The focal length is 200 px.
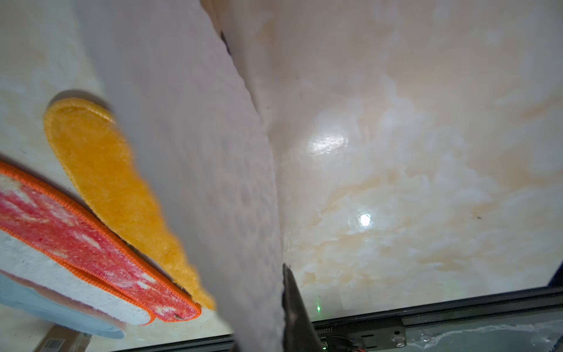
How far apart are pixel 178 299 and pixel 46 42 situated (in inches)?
8.93

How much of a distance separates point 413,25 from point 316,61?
45 mm

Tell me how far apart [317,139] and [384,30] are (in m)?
0.057

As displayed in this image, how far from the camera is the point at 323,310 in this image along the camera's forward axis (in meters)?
0.239

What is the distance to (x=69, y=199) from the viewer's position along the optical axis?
0.148 m

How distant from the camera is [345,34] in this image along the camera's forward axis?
0.300 ft

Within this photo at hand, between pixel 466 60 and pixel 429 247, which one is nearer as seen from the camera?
pixel 466 60

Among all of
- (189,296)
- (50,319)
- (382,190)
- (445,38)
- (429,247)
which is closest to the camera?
(445,38)

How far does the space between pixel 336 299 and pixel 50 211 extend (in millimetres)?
273

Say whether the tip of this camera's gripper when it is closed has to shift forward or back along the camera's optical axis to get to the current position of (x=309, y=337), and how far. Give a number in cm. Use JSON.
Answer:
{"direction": "back", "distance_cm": 3.6}

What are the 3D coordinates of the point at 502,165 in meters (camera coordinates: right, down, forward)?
(0.150, -0.002, 0.129)

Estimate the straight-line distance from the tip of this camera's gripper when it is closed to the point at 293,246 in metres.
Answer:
0.082

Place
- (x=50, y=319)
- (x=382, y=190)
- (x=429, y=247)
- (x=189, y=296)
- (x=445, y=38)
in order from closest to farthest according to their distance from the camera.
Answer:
(x=445, y=38) < (x=382, y=190) < (x=429, y=247) < (x=189, y=296) < (x=50, y=319)

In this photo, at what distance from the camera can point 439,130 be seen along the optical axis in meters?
0.116

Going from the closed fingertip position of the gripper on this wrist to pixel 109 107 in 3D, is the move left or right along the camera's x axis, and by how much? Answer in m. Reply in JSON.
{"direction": "left", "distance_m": 0.093}

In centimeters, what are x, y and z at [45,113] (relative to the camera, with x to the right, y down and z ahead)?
(-13.2, -3.0, 11.4)

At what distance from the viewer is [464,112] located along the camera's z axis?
0.111 meters

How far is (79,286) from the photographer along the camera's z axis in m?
0.206

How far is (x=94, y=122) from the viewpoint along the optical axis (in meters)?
0.112

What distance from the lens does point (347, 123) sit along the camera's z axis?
0.374 feet

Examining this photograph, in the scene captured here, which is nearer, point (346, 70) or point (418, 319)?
point (346, 70)

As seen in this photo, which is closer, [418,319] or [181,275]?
[181,275]

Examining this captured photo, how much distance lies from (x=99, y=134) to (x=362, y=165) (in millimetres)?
162

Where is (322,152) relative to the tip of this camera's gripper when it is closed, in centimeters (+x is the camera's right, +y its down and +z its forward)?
(3.0, -6.1, 2.9)

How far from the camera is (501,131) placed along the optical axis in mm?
116

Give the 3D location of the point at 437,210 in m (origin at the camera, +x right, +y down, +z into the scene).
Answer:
(0.125, 0.029, 0.150)

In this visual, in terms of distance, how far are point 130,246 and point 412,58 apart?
241 millimetres
